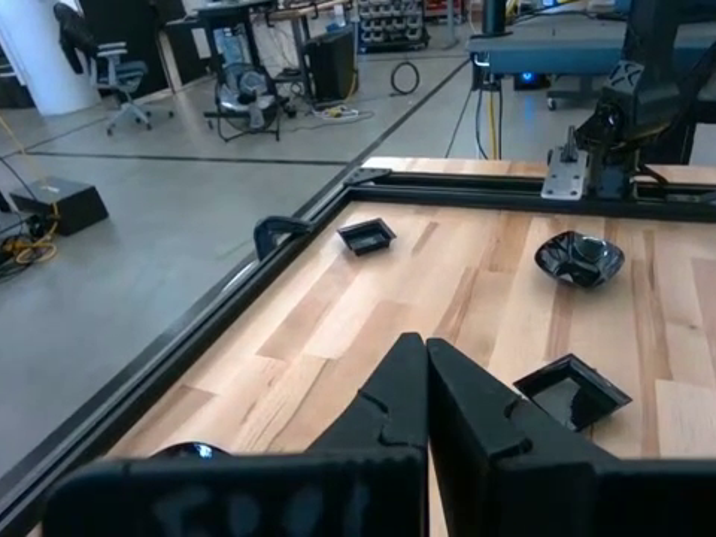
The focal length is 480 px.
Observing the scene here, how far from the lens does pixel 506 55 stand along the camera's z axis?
0.94 meters

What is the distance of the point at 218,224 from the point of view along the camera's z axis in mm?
2838

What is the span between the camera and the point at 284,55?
4800 millimetres

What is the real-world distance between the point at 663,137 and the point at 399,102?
3.91 metres

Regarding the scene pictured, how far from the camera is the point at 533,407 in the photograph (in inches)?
2.78

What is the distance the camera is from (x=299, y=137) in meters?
3.96

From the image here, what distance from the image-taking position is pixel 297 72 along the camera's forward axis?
4.64m

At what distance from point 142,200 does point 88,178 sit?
2.852 feet

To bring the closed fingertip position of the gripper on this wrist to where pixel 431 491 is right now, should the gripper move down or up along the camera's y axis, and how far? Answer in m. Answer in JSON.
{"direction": "down", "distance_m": 0.132}

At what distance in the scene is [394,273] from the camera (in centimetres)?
55.9

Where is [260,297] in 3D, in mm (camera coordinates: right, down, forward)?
(-110, 33, 557)

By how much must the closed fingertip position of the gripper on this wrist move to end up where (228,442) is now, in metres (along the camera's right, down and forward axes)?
(-0.119, 0.119, 0.282)

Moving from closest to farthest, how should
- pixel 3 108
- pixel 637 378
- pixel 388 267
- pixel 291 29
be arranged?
pixel 637 378, pixel 388 267, pixel 291 29, pixel 3 108

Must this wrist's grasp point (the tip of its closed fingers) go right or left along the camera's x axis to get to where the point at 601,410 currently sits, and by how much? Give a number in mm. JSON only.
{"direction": "right", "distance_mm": 163}

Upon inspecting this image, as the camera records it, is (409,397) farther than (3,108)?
No

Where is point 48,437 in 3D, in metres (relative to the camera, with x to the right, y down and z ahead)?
(-1.020, 0.560, 1.637)

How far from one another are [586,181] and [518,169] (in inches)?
5.07

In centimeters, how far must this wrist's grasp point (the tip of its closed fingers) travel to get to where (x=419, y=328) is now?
36.7

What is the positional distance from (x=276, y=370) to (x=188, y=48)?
579.0 centimetres

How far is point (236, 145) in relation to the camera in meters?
4.03

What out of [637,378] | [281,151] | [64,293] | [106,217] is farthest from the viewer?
[281,151]

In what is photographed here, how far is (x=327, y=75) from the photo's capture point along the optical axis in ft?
14.97

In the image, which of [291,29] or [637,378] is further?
[291,29]

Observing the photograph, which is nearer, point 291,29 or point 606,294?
point 606,294

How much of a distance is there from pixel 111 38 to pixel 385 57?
9.705ft

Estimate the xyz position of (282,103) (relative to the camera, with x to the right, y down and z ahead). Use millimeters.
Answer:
(-676, -1494, 4431)

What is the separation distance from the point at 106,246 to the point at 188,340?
8.726ft
